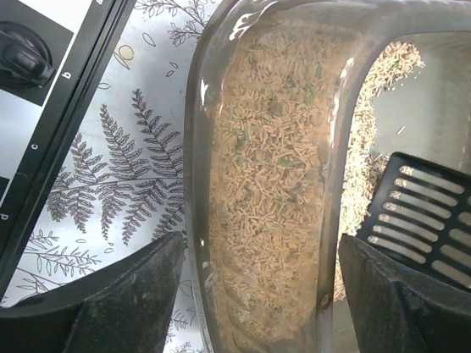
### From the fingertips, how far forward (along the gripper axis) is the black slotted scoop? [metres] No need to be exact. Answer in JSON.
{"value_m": 0.07}

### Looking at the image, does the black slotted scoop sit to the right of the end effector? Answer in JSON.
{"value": true}

